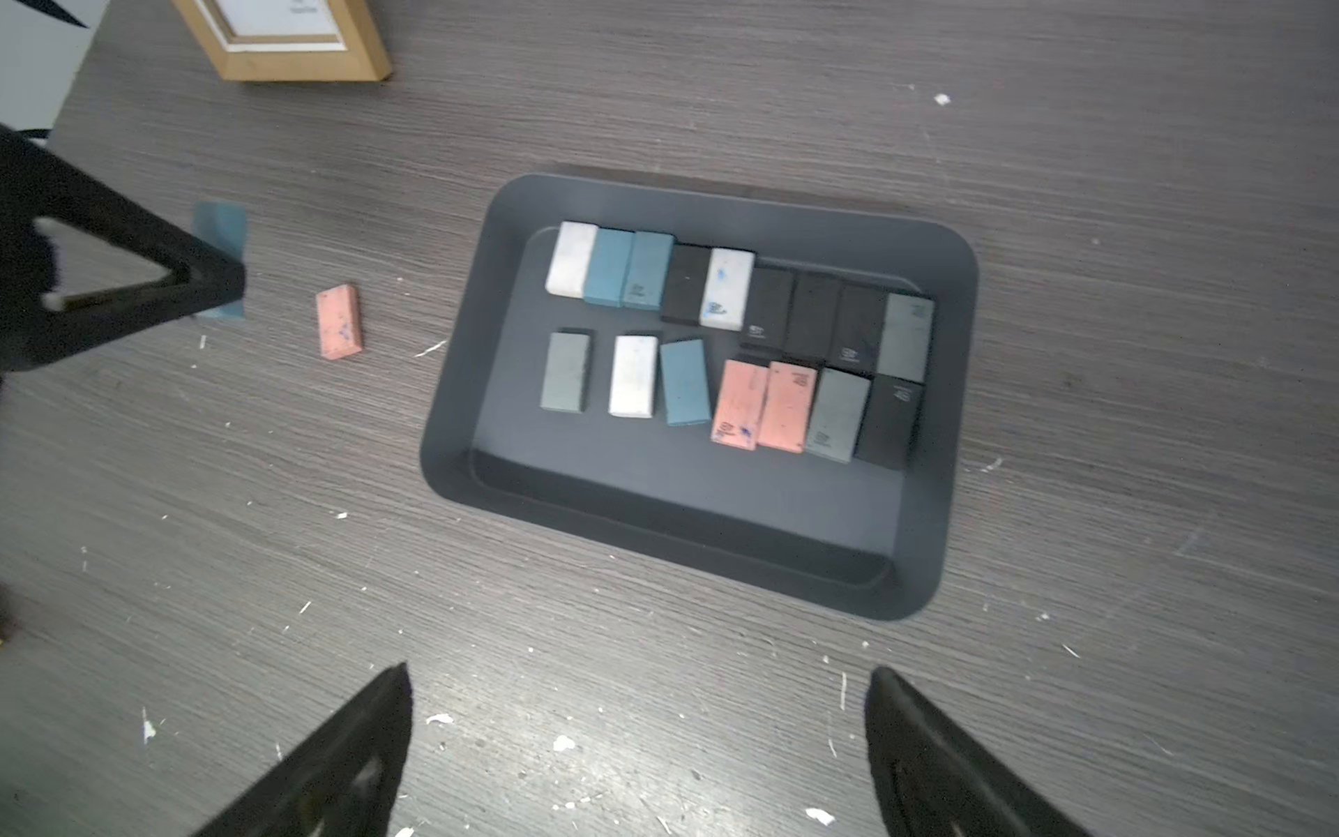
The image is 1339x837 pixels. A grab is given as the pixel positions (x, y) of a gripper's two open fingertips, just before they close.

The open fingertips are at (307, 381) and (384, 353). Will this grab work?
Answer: No

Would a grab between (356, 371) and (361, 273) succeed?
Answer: Yes

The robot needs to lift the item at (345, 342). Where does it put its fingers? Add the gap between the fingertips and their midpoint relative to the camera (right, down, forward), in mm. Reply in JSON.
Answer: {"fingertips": [[315, 334], [374, 314]], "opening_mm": 48, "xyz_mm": [-217, -64, 335]}

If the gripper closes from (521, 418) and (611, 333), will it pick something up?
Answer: No

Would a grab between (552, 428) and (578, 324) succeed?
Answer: Yes

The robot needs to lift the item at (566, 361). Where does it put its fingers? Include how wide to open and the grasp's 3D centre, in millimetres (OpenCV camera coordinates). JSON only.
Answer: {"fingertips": [[560, 439], [572, 315]], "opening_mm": 76, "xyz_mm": [-52, -26, 297]}

